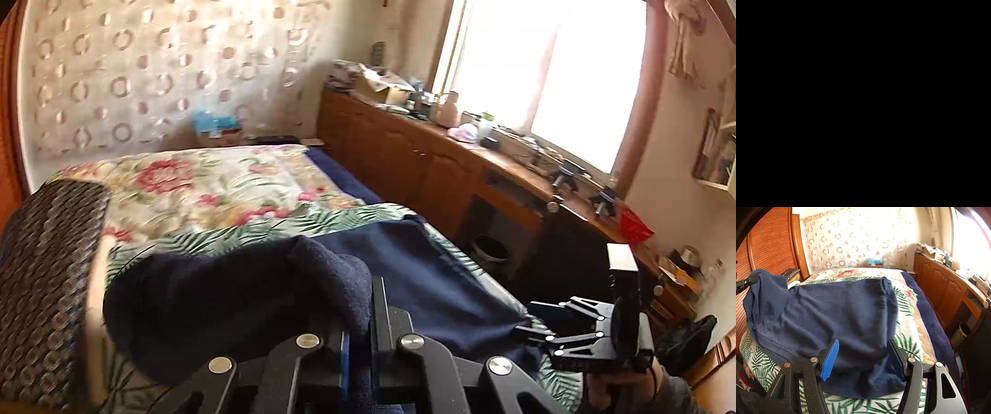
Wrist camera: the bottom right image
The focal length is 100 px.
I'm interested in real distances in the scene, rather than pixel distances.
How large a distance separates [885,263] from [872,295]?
74.75 inches

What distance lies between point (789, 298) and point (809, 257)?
7.243 ft

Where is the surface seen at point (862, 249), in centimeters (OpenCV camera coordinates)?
(-0.5, -132.4, 165.0)

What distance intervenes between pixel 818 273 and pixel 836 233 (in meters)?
1.046

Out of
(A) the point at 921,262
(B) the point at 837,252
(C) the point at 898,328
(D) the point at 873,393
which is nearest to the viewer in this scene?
(D) the point at 873,393

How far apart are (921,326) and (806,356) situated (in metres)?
0.583

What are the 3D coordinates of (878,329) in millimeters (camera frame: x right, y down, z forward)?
(27, 25, 165)

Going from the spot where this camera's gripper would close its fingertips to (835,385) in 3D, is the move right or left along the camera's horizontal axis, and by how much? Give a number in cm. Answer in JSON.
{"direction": "left", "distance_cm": 4.3}

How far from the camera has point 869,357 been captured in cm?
13.0

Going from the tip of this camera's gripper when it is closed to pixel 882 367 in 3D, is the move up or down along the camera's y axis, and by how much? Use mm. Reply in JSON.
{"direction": "down", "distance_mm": 42}

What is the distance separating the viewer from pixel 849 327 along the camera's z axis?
189 millimetres

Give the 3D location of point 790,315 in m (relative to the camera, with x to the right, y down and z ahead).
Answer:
(-0.202, 0.001, 0.220)

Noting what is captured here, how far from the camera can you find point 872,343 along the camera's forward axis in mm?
147

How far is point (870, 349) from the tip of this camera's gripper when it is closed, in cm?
1.8

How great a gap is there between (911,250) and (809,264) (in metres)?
2.351

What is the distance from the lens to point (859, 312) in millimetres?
213

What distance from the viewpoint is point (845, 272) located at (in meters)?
1.189

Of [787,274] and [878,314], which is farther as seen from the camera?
[787,274]

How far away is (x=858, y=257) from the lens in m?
1.775

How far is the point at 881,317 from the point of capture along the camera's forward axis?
19.1 centimetres

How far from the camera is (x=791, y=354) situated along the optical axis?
15.1 cm

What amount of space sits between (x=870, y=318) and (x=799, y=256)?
93.08 inches

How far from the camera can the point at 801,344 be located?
0.169 m

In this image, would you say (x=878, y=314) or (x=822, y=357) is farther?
(x=878, y=314)

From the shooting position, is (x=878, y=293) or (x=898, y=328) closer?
(x=898, y=328)

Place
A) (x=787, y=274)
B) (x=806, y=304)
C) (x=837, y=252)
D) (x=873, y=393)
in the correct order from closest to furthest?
(x=873, y=393) < (x=806, y=304) < (x=787, y=274) < (x=837, y=252)

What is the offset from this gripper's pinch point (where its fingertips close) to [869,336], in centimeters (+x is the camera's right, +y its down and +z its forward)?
(1.0, -0.2, 3.1)
